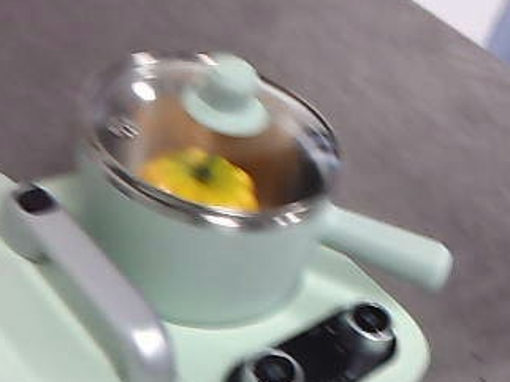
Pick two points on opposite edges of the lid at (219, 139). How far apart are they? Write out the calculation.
Actual span ~ 15.4 cm
Opposite edges: (88, 137), (335, 142)
Span in pixels = sqrt((335 - 88)**2 + (142 - 137)**2) = 247 px
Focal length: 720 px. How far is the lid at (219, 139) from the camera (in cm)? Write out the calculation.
Depth = focal length * actual span / span in pixels = 720 * 15.4 / 247 = 44.9 cm
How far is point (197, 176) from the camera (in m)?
0.457
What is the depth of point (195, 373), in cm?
41.4
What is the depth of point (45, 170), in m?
0.587
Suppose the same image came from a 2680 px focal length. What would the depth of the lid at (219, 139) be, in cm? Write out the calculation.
Depth = focal length * actual span / span in pixels = 2680 * 15.4 / 247 = 167.1 cm
